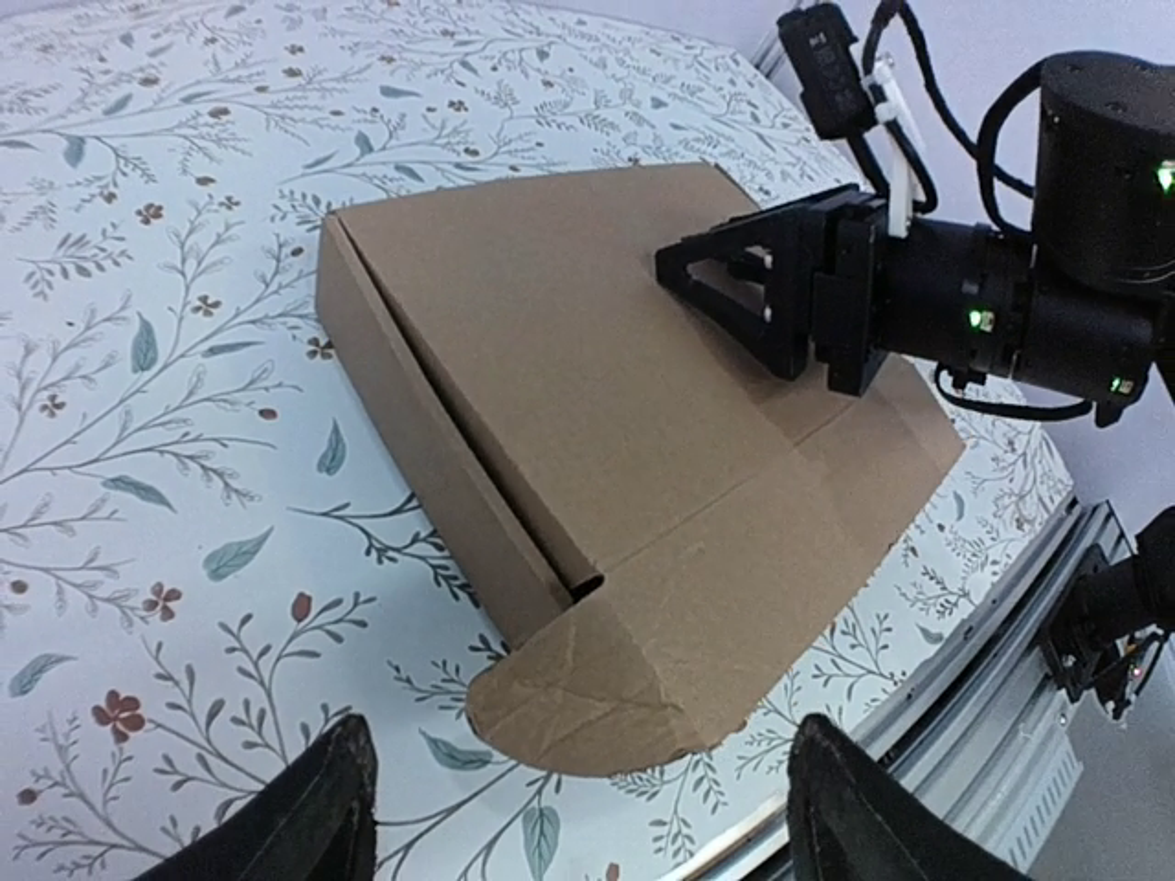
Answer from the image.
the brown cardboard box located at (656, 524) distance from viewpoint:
199 millimetres
